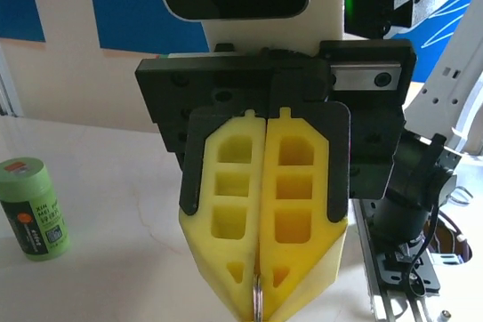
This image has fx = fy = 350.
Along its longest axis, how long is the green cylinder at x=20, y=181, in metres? 0.113m
